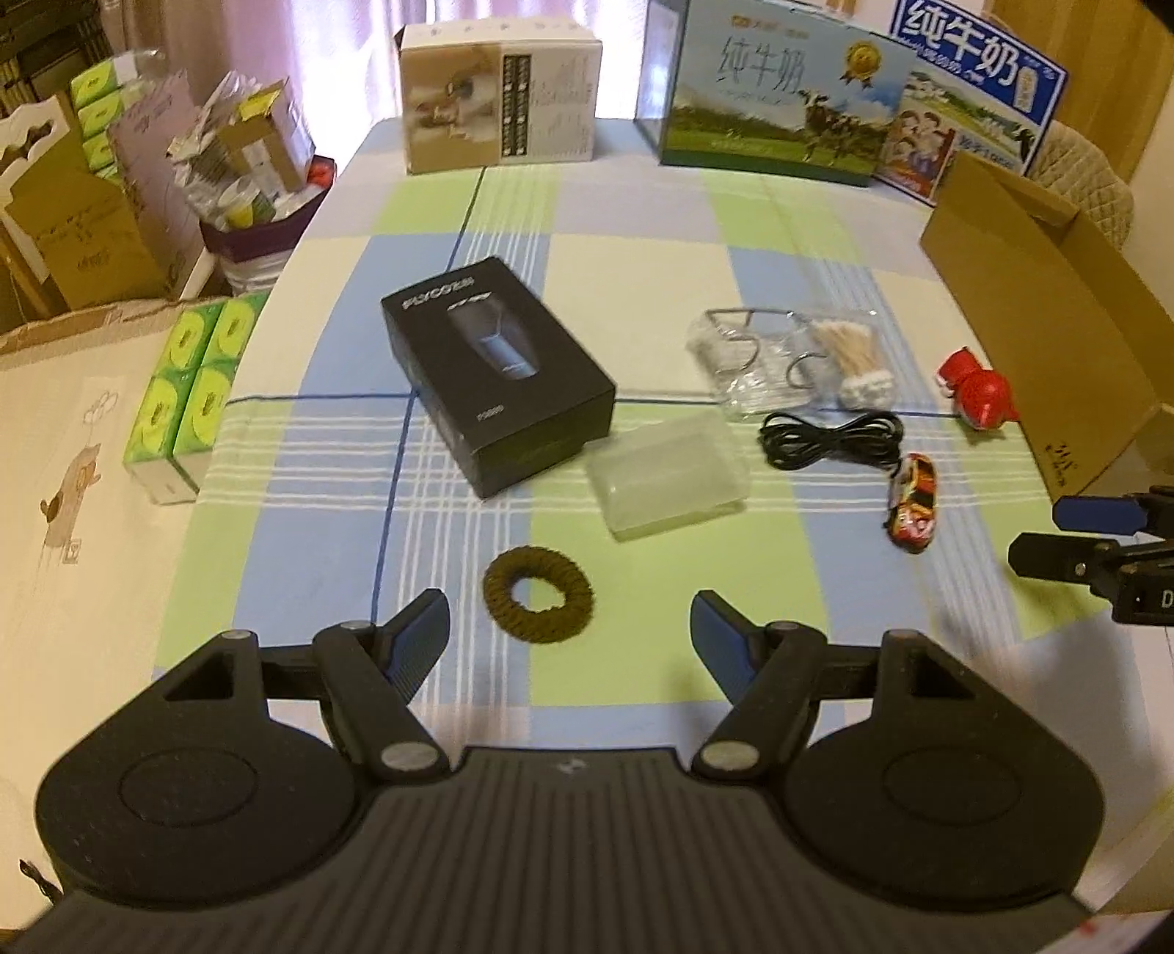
Which is closer: the cardboard box at (x=495, y=91), the black FLYCO box at (x=511, y=392)? Tell me briefly.
Answer:
I'd say the black FLYCO box.
is the brown hair scrunchie at (x=556, y=624) over 2 cm wide
Answer yes or no.
Answer:
yes
